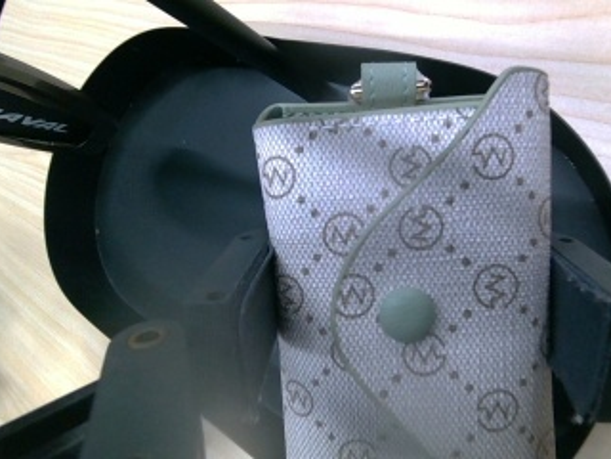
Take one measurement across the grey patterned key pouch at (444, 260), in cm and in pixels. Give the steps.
True size ≈ 5.3 cm
Edges: (277, 263), (548, 259)
Size in pixels = √((548 − 277)² + (263 − 259)²) = 271 px
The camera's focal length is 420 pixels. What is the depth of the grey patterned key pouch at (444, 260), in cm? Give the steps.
Depth = focal length × true size ÷ size in pixels = 420 × 5.3 ÷ 271 = 8.2 cm
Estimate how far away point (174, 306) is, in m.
0.218
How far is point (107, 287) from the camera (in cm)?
24.0
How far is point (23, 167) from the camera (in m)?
0.314
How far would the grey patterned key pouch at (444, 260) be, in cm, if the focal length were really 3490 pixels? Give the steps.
Depth = focal length × true size ÷ size in pixels = 3490 × 5.3 ÷ 271 = 68.3 cm
